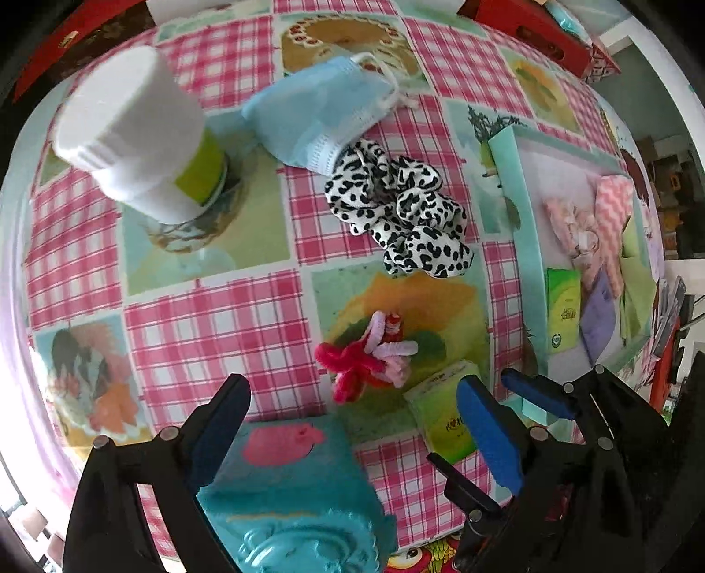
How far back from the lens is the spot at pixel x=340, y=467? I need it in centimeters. 9.6
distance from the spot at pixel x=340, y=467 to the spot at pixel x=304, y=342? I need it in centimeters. 7.4
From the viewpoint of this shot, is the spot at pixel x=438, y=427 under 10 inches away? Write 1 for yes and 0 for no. 1
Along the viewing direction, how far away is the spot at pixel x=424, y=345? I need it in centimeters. 16.3
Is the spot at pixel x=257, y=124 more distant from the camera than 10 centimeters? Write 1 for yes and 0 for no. 1
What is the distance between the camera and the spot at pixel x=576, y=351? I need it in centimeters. 19.0
